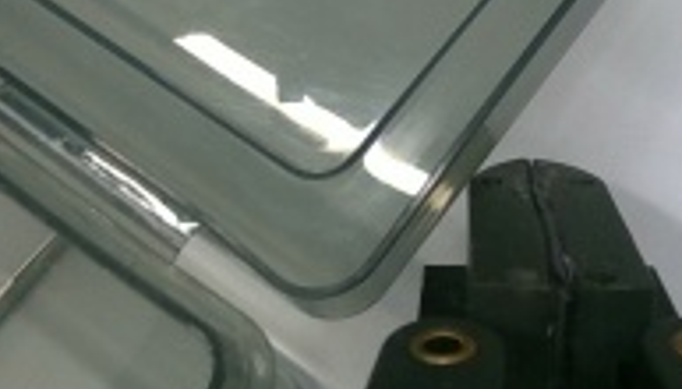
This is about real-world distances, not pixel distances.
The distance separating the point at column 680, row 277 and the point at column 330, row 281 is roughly 5.1 cm.
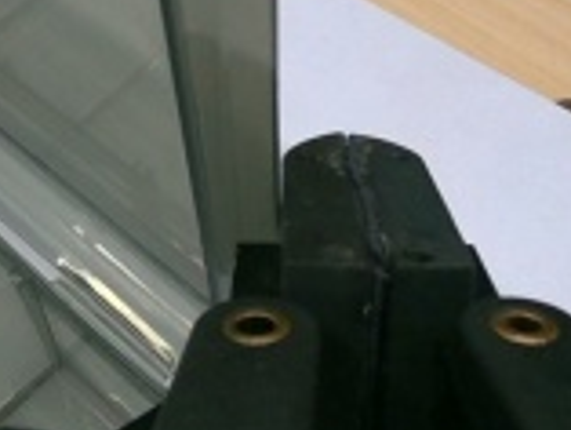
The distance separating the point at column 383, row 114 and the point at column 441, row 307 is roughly 16.9 cm.
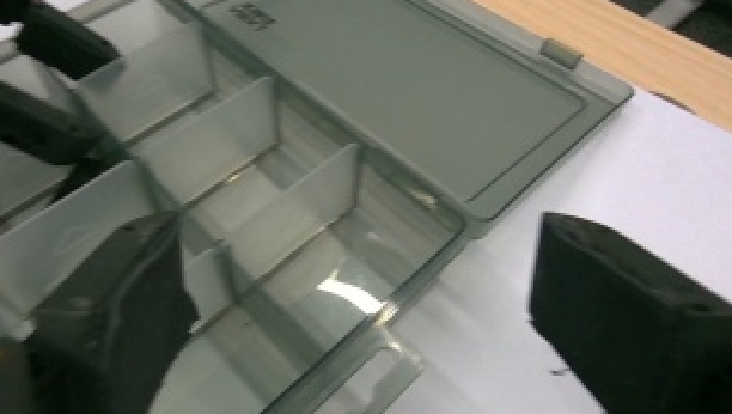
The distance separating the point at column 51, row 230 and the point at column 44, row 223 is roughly 0.5 cm.
